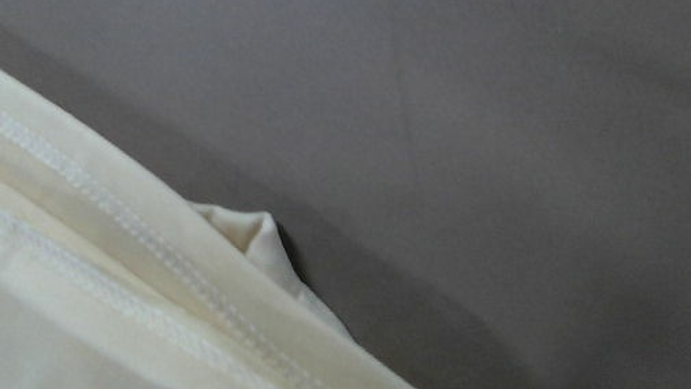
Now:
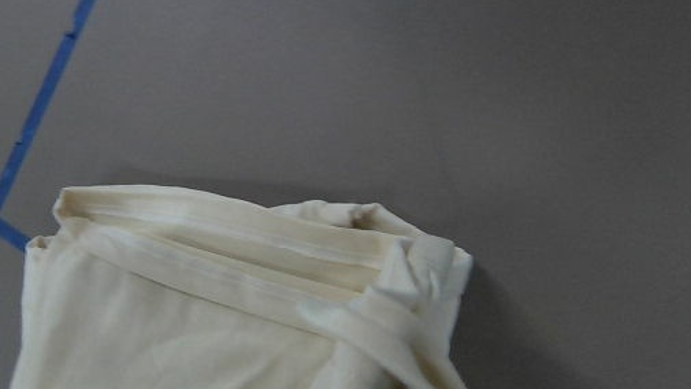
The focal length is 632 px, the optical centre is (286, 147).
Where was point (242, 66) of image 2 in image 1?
out of view
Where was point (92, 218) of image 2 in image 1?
out of view
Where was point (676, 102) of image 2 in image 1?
out of view
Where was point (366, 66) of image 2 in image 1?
out of view
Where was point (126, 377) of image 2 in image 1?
out of view
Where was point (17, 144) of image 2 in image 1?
out of view
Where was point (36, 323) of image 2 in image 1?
out of view
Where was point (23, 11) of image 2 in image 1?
out of view
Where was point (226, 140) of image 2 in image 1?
out of view
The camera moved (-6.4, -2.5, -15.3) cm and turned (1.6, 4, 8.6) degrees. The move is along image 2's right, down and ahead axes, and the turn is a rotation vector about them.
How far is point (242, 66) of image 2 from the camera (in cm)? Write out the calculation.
Same point in image 1: out of view, so can't triangulate
Estimated depth: about 34.7 cm
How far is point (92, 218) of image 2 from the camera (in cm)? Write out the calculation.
Same point in image 1: out of view, so can't triangulate
Estimated depth: about 34.3 cm
